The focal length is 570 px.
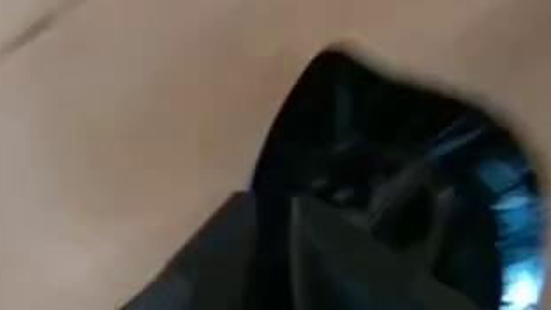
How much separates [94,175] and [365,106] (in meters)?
0.09

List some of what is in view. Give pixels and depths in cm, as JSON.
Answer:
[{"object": "glossy black mini plate", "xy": [404, 208], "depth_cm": 19.3}]

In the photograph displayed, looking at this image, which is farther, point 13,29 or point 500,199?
point 500,199

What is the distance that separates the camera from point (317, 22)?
7.23 inches

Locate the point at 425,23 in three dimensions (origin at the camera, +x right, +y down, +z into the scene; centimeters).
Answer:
(4.8, -4.3, 18.8)

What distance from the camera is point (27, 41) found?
0.17 meters

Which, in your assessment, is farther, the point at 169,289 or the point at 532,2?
the point at 532,2

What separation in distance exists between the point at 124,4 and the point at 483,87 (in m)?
0.12

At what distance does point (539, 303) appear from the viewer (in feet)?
0.68

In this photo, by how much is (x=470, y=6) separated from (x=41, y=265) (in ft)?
0.54

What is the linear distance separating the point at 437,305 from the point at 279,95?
124mm

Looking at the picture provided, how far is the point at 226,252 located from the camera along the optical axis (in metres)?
0.08

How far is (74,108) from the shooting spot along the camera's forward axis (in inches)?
7.01

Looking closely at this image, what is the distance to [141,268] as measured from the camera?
188mm

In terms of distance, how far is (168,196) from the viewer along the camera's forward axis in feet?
0.61

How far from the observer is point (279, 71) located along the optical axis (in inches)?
7.25

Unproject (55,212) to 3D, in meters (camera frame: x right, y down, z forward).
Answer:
(-0.072, 0.019, 0.182)

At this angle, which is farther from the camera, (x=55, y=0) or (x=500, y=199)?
(x=500, y=199)
